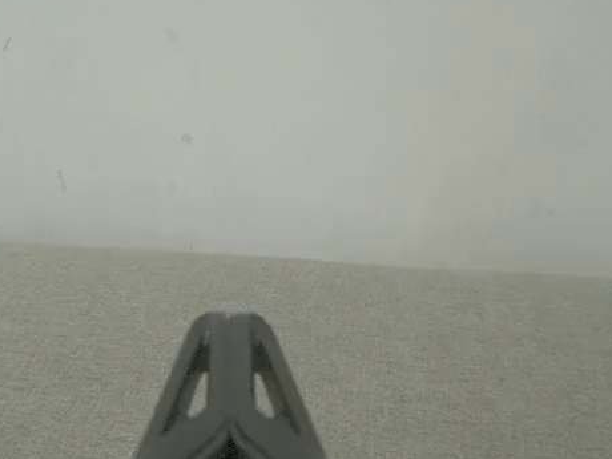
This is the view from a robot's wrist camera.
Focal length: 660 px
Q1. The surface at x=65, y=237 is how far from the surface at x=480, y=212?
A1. Approximately 385mm

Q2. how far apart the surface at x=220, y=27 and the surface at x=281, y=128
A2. Approximately 93mm

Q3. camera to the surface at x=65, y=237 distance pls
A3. Approximately 622mm

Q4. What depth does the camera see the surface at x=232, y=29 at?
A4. Approximately 530mm

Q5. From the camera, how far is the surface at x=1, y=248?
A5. Approximately 465mm

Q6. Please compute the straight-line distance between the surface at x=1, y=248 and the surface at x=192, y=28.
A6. Approximately 228mm

